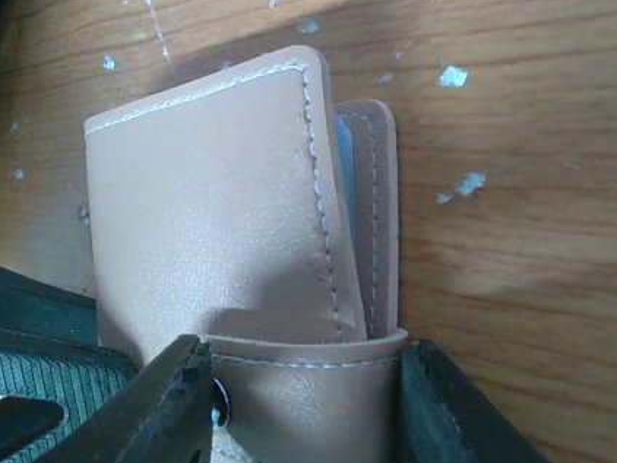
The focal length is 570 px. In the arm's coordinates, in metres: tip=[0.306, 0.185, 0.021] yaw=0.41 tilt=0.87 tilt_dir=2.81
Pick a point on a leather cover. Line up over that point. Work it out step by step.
Leather cover: pixel (222, 234)
Going straight down, the gripper lands at: (310, 361)
Offset right in the image ≈ -0.017 m
Offset up in the image ≈ 0.021 m
Image right, in the arm's axes = (cos(yaw), sin(yaw)) = (cos(0.41), sin(0.41)) = (0.917, 0.399)
Image up, in the arm's axes = (-sin(yaw), cos(yaw)) = (-0.399, 0.917)
Move = offset right × image right + offset up × image up = -0.017 × (0.917, 0.399) + 0.021 × (-0.399, 0.917) = (-0.024, 0.012) m
Goal = tip + move = (0.306, 0.185) + (-0.024, 0.012) = (0.282, 0.197) m
Distance to move = √((-0.024)² + 0.012²) = 0.027 m
Lined up to begin with (within 0.02 m)? 0.027 ≥ 0.02, so no
